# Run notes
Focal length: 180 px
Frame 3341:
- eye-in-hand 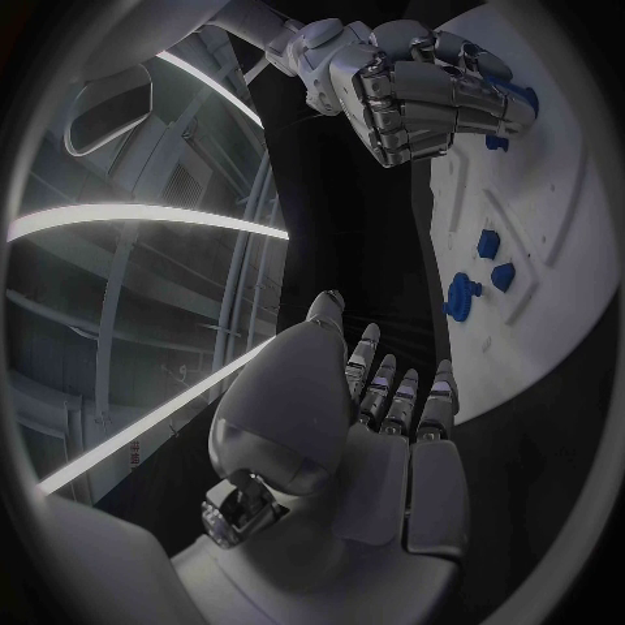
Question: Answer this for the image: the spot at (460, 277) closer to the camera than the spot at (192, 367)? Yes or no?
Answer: Yes

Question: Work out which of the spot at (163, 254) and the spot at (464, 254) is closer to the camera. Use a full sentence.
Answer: Between the spot at (163, 254) and the spot at (464, 254), the one closer to the camera is the spot at (464, 254).

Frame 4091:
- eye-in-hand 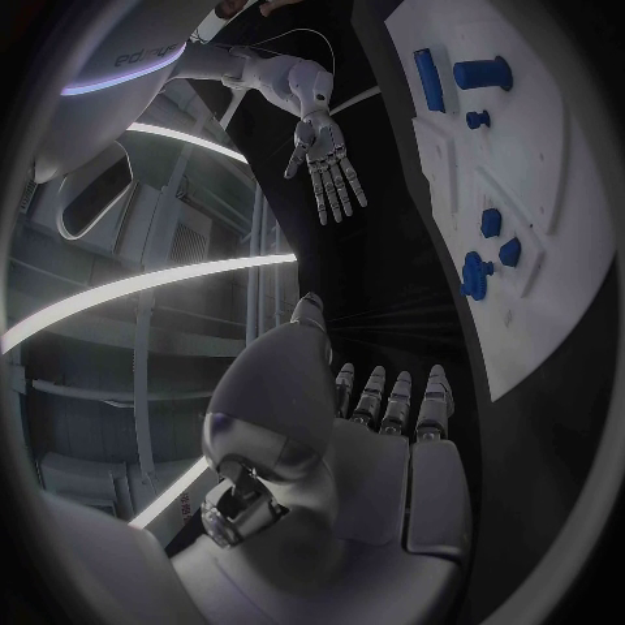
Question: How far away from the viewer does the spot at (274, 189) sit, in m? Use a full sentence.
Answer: The range from the camera to the spot at (274, 189) is 1.42m.

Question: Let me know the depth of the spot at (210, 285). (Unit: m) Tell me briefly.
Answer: The depth of the spot at (210, 285) is 2.21m.

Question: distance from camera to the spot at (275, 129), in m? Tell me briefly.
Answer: From the lens, the spot at (275, 129) is about 1.06m away.

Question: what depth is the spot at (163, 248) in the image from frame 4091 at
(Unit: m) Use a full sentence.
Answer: From the look of it, the spot at (163, 248) in the image from frame 4091 is 1.67m from the camera.

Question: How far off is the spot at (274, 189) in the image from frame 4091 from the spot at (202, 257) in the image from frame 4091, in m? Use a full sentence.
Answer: Taking depth into account, the spot at (202, 257) in the image from frame 4091 and the spot at (274, 189) in the image from frame 4091 are 1.41m apart.

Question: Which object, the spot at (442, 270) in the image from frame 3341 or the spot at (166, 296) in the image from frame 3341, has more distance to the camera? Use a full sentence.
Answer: Seen from the camera, of the spot at (442, 270) in the image from frame 3341 and the spot at (166, 296) in the image from frame 3341 the further one is the spot at (166, 296) in the image from frame 3341.

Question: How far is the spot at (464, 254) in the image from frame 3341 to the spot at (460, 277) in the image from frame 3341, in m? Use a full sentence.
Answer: The direct distance between the spot at (464, 254) in the image from frame 3341 and the spot at (460, 277) in the image from frame 3341 works out to 0.03m.

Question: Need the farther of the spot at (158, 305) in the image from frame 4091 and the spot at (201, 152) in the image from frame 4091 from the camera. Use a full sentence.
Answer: Of the spot at (158, 305) in the image from frame 4091 and the spot at (201, 152) in the image from frame 4091, the one sitting further away is the spot at (201, 152) in the image from frame 4091.

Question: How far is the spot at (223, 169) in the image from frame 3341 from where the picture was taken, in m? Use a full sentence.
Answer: From the look of it, the spot at (223, 169) in the image from frame 3341 is 2.12m from the camera.

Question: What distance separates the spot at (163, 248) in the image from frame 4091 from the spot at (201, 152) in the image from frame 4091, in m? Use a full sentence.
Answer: Taking depth into account, the spot at (163, 248) in the image from frame 4091 and the spot at (201, 152) in the image from frame 4091 are 1.52m apart.

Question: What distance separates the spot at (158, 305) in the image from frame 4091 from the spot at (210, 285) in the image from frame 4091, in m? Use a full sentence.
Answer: Between the spot at (158, 305) in the image from frame 4091 and the spot at (210, 285) in the image from frame 4091, the distance is 0.76m.

